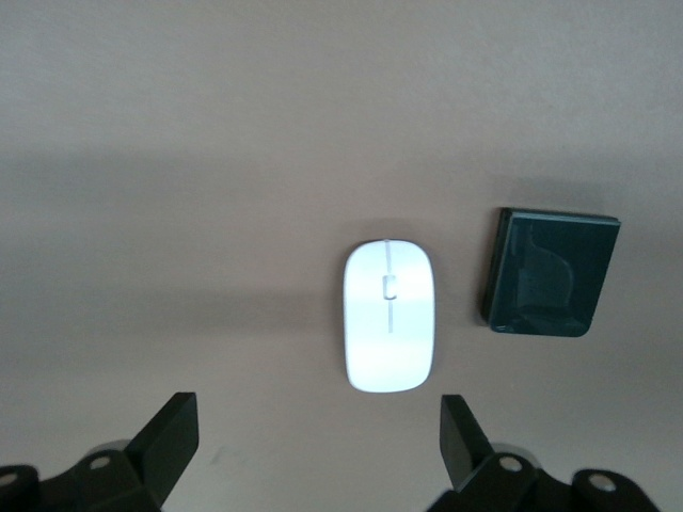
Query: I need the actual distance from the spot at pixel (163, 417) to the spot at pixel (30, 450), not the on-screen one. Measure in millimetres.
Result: about 278 millimetres
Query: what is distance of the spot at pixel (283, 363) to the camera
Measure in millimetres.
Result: about 297 millimetres
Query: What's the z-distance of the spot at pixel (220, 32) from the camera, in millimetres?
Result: about 229 millimetres
